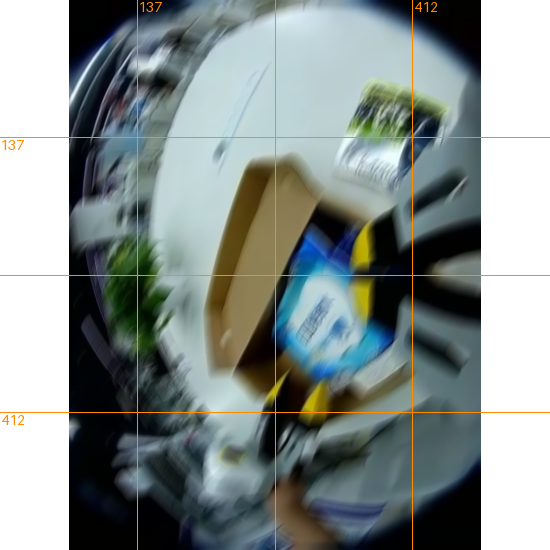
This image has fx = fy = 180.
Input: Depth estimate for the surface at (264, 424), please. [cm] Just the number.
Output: 18.1
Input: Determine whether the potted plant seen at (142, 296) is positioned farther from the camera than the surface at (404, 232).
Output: yes
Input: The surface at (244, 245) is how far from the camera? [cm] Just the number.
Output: 30.3
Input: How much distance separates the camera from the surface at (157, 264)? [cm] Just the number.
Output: 80.9
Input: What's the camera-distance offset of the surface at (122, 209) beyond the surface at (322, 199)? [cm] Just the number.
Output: 324.3
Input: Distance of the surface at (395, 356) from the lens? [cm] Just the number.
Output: 12.7
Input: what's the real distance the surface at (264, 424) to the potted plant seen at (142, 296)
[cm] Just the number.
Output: 45.6
